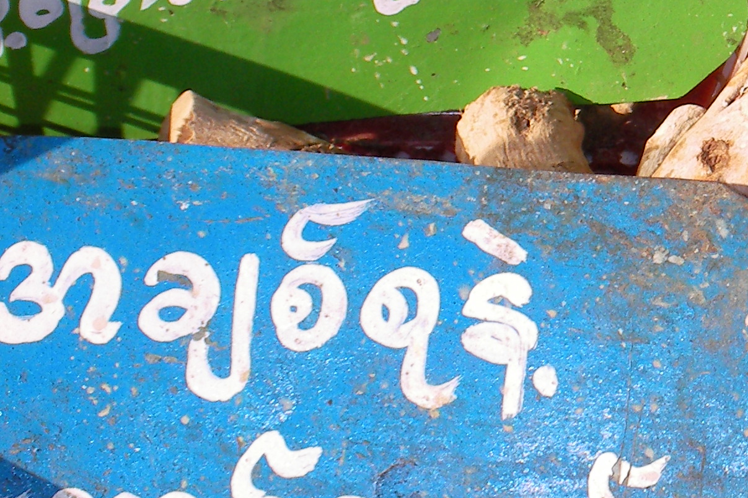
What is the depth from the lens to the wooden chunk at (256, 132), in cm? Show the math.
Edges: (159, 131), (335, 146)
Physical size across the view ≈ 5.1 cm
Apparent size = √((335 − 159)² + (146 − 131)²) = 177 px
Focal length ≈ 4730 px
Depth = focal length × physical size ÷ apparent size = 4730 × 5.1 ÷ 177 = 136.3 cm
